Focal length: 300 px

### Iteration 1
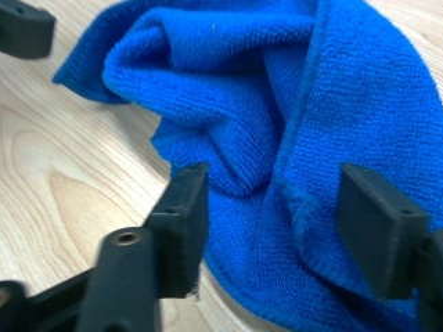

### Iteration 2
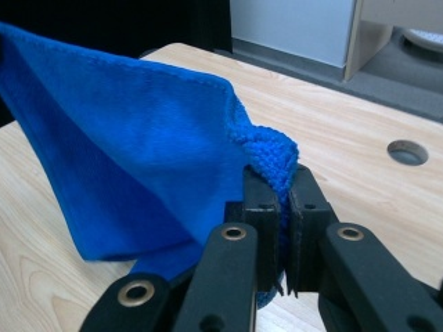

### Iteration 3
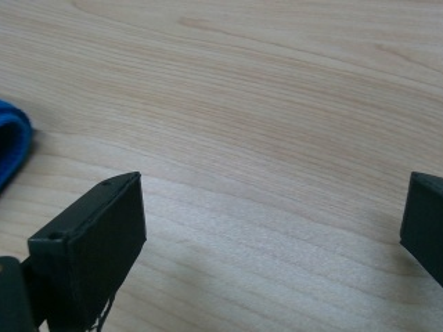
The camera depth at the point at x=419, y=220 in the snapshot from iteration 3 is 0.077 metres.
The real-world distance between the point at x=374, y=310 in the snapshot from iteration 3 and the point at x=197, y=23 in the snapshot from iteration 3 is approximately 0.174 metres.
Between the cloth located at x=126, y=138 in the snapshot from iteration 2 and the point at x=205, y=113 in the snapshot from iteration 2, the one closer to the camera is the point at x=205, y=113 in the snapshot from iteration 2.
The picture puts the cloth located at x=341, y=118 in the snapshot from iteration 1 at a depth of 0.114 metres.
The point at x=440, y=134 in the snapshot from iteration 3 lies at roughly 0.116 metres from the camera.
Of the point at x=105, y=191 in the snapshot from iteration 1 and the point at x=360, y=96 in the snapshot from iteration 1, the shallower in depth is the point at x=360, y=96 in the snapshot from iteration 1.
